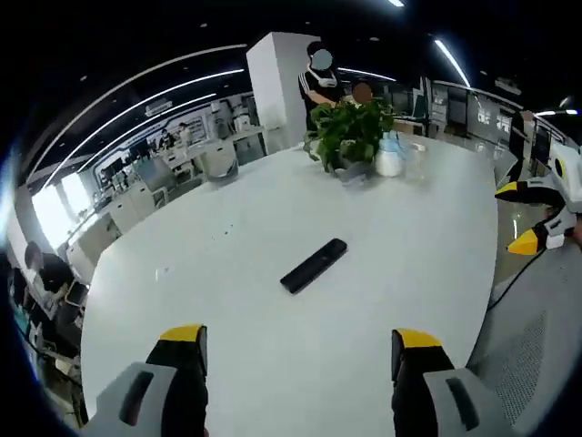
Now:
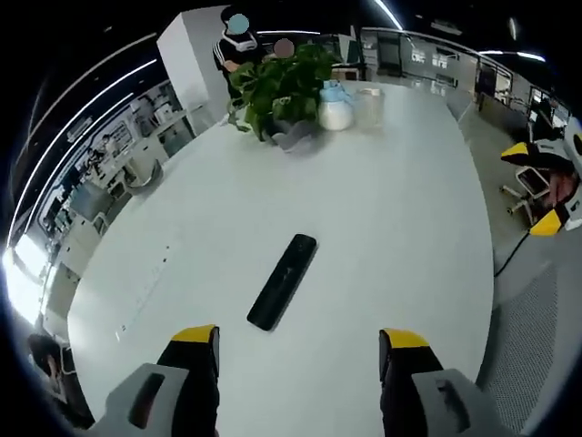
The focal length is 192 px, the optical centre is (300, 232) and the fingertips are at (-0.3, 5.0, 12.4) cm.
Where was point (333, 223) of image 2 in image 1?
[365, 239]
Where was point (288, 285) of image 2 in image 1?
[318, 267]
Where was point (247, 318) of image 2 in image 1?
[280, 281]
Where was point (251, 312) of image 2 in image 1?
[284, 278]
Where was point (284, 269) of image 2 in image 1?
[318, 257]
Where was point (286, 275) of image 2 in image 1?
[319, 261]
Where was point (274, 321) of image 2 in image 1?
[299, 288]
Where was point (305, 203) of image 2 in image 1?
[347, 221]
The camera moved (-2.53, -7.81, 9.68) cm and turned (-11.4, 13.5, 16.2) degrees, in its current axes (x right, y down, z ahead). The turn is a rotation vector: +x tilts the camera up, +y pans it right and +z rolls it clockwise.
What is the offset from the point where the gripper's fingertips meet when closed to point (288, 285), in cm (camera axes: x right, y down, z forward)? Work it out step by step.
Match in image 1: (318, 267)
Lens distortion: small
Without the rotation = (318, 267) rotated by (11.4, -13.5, -16.2) degrees = (277, 229)
Shift in y = 229 - 285 = -56 px
Pixels from centre = 229 - 232 = -3 px
Depth = (focal length * move down - pixels from centre * move ahead) / shift = (192 * (-7.81) - (-3) * 9.68) / (-56) = (-1499.52 - (-29.04)) / (-56) = -1470.48 / (-56) = 26.3 cm
Right of the camera = (x - centre x) * depth / focal length = (288 - 300) * 26.3 / 192 = -1.6 cm
Down from the camera = (y - centre y) * depth / focal length = (285 - 232) * 26.3 / 192 = 7.3 cm
Offset = (right, down, depth) - fingertips = (-1.6, 7.3, 26.3) - (-0.3, 5.0, 12.4) = (-1.3, 2.3, 13.9) cm
Between the fingers? no
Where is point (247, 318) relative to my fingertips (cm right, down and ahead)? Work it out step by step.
Match in image 1: (280, 281)
Lens distortion: too large to triangulate
Depth ≈ 23.7 cm
Right of the camera ≈ -7.1 cm
Down from the camera ≈ 11.6 cm
Offset = (right, down, depth) - fingertips = (-7.1, 11.6, 23.7) - (-0.3, 5.0, 12.4) = (-6.8, 6.6, 11.3) cm
Between the fingers? no
